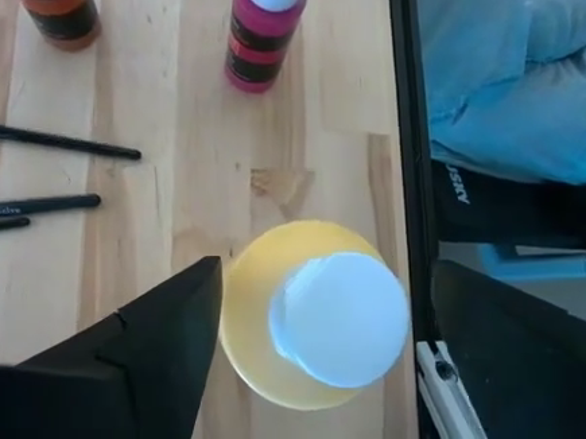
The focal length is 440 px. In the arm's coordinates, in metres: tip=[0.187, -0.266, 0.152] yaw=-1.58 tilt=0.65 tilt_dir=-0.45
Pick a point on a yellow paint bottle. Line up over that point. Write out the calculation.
Yellow paint bottle: at (319, 310)
Going straight down, the gripper lands at: (329, 276)
Error right in the picture ≈ -0.011 m
Error up in the picture ≈ -0.008 m
Picture right, in the arm's axes = (cos(yaw), sin(yaw)) = (cos(-1.58), sin(-1.58)) = (-0.009, -1.000)
Picture up, in the arm's axes = (-sin(yaw), cos(yaw)) = (1.000, -0.009)
Move = error right * picture right + error up * picture up = -0.011 * (-0.009, -1.000) + (-0.008) * (1.000, -0.009) = (-0.008, 0.011) m
New position = tip + move = (0.187, -0.266) + (-0.008, 0.011) = (0.179, -0.255) m
Distance to move = sqrt((-0.008)^2 + 0.011^2) = 0.014 m
Lined up to begin with (within 0.02 m)? 0.014 < 0.02, so yes
